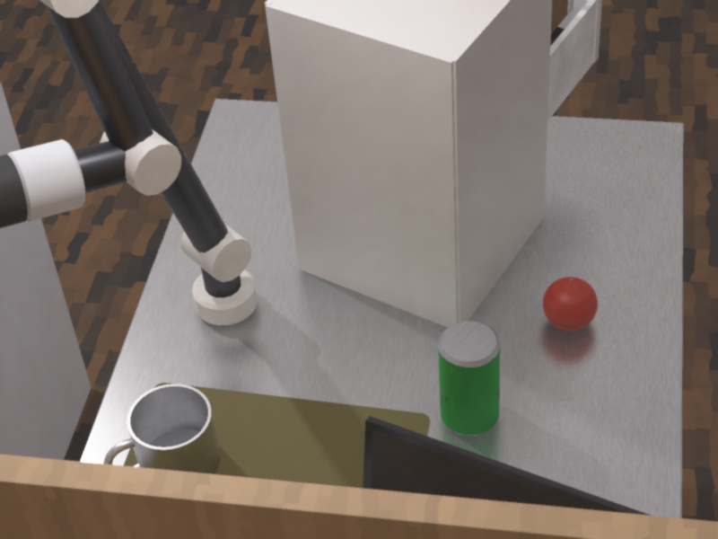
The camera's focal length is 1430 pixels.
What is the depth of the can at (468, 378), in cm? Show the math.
Real span ≈ 6.4 cm
Edge pixels: (439, 378), (499, 378)
Span in pixels = 499 − 439 = 60 px
Depth = focal length × real span / span in pixels = 1430 × 6.4 / 60 = 152.5 cm
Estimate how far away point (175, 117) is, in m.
3.129
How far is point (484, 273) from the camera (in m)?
1.698
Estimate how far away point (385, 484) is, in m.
1.385
